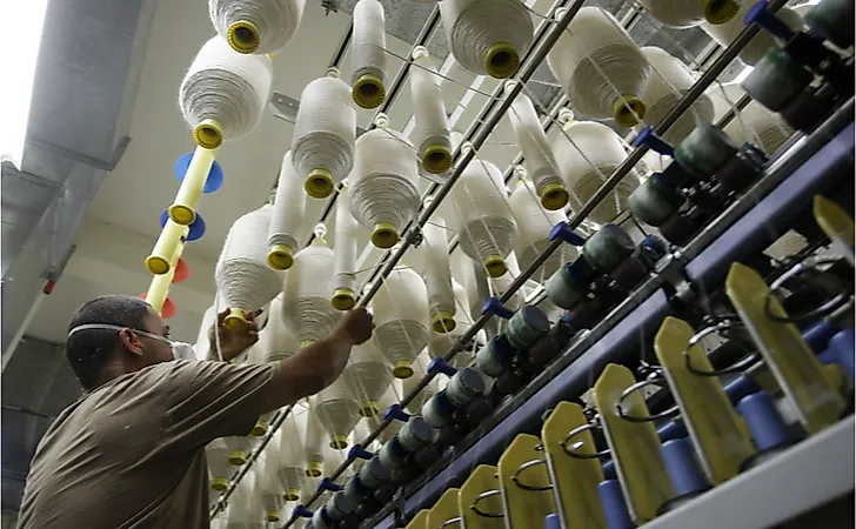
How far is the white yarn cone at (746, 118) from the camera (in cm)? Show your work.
Opposite edges: (709, 86), (782, 146)
Physical span: about 14.4 cm
Span in pixels = sqrt((782 - 709)^2 + (146 - 86)^2) = 94 px
Focal length: about 750 px
Depth = focal length * physical span / span in pixels = 750 * 14.4 / 94 = 114.9 cm
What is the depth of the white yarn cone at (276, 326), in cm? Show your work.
Opposite edges: (272, 301), (294, 353)
Physical span: about 12.9 cm
Span in pixels = sqrt((294 - 272)^2 + (353 - 301)^2) = 56 px
Depth = focal length * physical span / span in pixels = 750 * 12.9 / 56 = 172.8 cm
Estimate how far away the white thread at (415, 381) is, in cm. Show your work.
Opposite edges: (426, 349), (412, 414)
Physical span: about 14.9 cm
Span in pixels = sqrt((426 - 412)^2 + (414 - 349)^2) = 66 px
Depth = focal length * physical span / span in pixels = 750 * 14.9 / 66 = 169.3 cm
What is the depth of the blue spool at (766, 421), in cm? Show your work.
Opposite edges: (751, 394), (777, 448)
Physical span: about 5.3 cm
Span in pixels = sqrt((777 - 751)^2 + (448 - 394)^2) = 60 px
Depth = focal length * physical span / span in pixels = 750 * 5.3 / 60 = 66.2 cm
